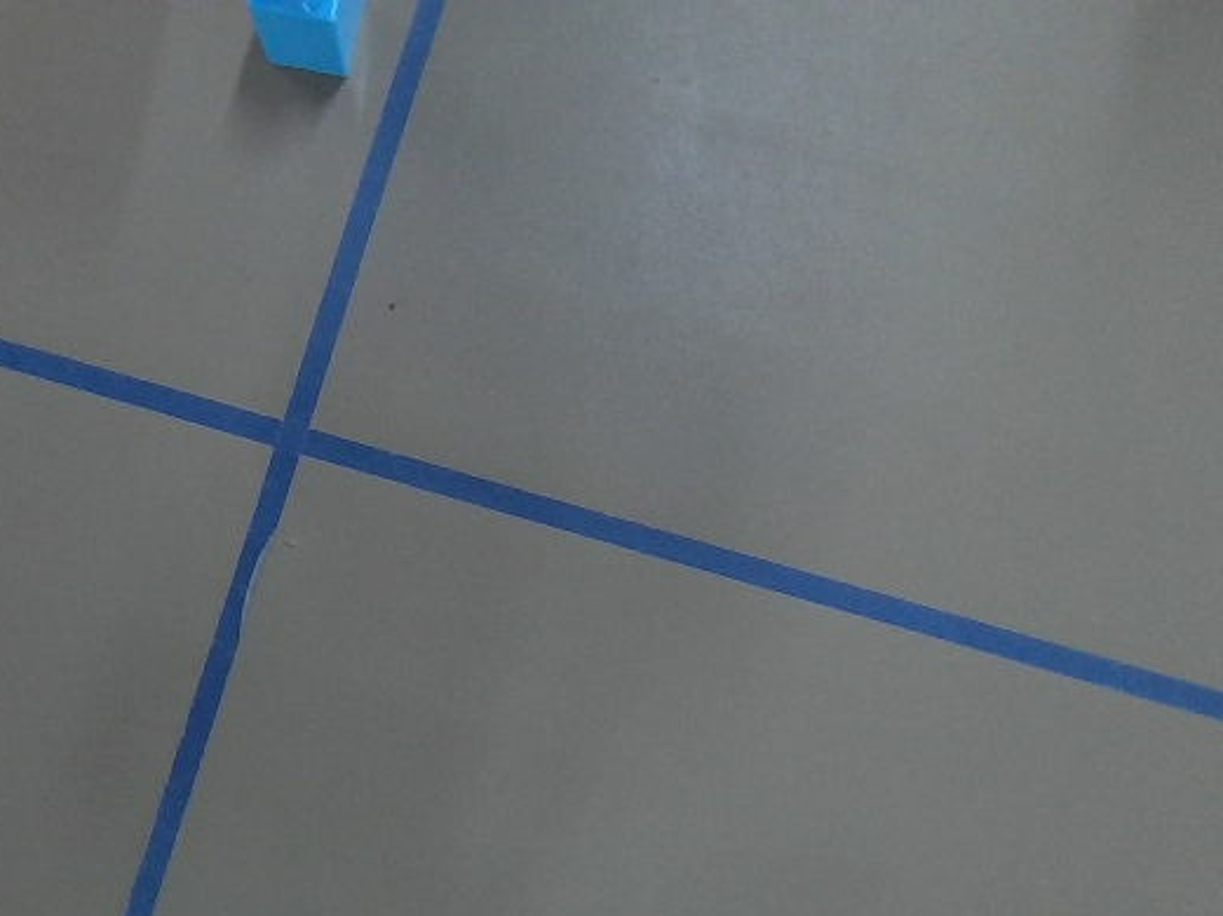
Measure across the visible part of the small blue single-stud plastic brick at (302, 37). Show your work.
Actual size ≈ 3.4 cm
Endpoints: (261, 37), (355, 37)
Apparent size = 355 − 261 = 94 px
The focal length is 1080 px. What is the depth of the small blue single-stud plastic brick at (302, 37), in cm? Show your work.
Distance = focal length × actual size ÷ apparent size = 1080 × 3.4 ÷ 94 = 39.1 cm
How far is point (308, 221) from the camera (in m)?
0.403
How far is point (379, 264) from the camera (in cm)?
40.1
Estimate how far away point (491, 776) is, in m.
0.387
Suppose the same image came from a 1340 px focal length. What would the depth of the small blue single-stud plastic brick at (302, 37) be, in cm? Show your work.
Distance = focal length × actual size ÷ apparent size = 1340 × 3.4 ÷ 94 = 48.5 cm
